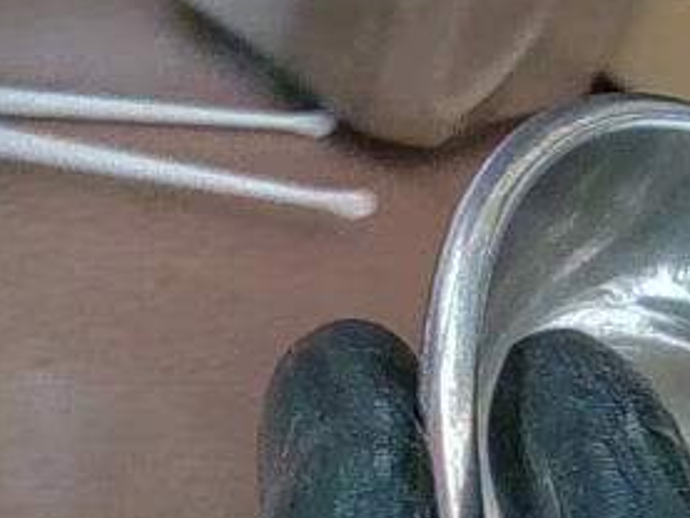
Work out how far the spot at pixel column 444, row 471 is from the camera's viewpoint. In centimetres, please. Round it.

Close to 8 centimetres.

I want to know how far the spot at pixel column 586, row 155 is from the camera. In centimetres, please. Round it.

The camera is 13 centimetres from the spot at pixel column 586, row 155.

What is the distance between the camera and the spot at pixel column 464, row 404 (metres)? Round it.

Estimated at 0.08 metres.

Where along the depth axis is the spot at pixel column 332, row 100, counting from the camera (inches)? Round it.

The spot at pixel column 332, row 100 sits about 12 inches away.

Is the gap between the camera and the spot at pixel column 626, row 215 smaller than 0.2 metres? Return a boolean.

True

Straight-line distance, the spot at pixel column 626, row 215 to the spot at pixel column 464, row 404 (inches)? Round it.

That's roughly 3 inches.

